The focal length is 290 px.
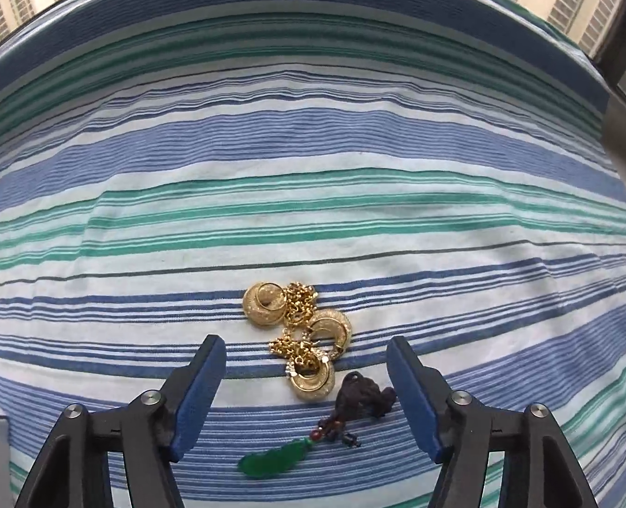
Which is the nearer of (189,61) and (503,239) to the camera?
(503,239)

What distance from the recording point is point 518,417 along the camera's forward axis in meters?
0.06

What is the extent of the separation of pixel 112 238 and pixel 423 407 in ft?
0.58

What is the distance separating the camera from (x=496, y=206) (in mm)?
175

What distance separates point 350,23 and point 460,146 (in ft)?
0.54

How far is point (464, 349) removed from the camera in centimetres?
13.1

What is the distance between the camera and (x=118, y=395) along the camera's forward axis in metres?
0.10

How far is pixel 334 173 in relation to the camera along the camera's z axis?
6.79 inches

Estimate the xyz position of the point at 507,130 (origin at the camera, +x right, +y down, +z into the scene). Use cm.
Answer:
(20.5, -13.2, 22.9)

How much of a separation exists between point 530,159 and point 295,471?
1.041 ft

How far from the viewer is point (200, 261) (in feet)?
0.46

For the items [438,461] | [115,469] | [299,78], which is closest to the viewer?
[438,461]

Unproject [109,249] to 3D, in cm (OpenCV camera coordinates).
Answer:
(-12.0, -0.4, 13.8)

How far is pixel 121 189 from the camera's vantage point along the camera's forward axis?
0.517ft

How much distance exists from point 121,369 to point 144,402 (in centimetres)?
6.6

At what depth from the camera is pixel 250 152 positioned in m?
0.18

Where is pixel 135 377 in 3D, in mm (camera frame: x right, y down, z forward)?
(-87, 60, 110)

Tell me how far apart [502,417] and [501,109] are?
0.33 m

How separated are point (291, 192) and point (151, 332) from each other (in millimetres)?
109

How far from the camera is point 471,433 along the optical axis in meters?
0.06

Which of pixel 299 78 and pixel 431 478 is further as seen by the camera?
pixel 299 78

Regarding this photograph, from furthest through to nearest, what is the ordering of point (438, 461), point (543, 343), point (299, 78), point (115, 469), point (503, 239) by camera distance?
1. point (299, 78)
2. point (503, 239)
3. point (543, 343)
4. point (115, 469)
5. point (438, 461)

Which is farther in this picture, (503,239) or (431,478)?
(503,239)
